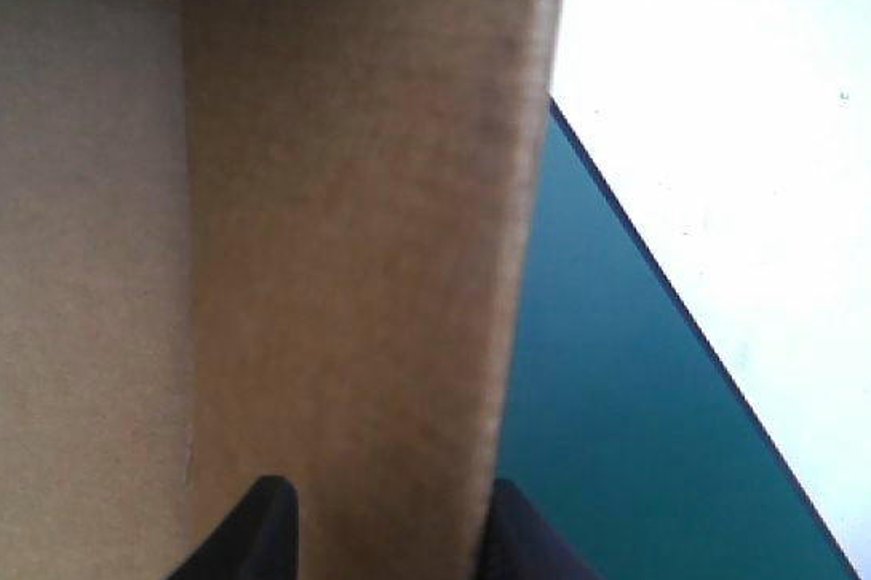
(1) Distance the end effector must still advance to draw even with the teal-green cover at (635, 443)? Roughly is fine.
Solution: It's 0.11 metres.
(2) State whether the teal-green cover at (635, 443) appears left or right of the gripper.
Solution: That's right.
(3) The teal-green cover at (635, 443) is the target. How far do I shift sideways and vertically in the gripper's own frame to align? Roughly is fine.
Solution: It's 0.08 metres to the right and 0.04 metres down.
